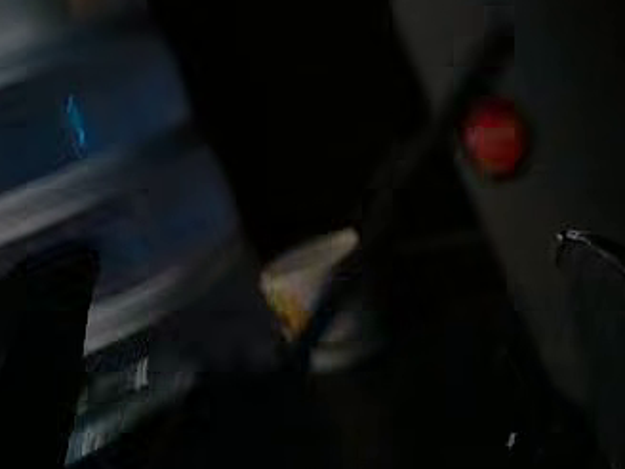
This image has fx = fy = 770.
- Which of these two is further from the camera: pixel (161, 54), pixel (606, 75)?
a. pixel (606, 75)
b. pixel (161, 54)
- b. pixel (161, 54)
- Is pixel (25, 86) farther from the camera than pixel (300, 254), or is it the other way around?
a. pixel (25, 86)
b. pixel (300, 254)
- b. pixel (300, 254)
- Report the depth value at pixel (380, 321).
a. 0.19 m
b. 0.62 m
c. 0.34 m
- b. 0.62 m
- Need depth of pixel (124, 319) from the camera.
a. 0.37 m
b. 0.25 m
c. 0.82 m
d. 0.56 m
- d. 0.56 m
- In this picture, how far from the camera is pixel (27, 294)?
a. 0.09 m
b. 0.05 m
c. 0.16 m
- a. 0.09 m
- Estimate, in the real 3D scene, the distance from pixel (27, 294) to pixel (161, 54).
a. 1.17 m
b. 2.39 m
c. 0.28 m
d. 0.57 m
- d. 0.57 m
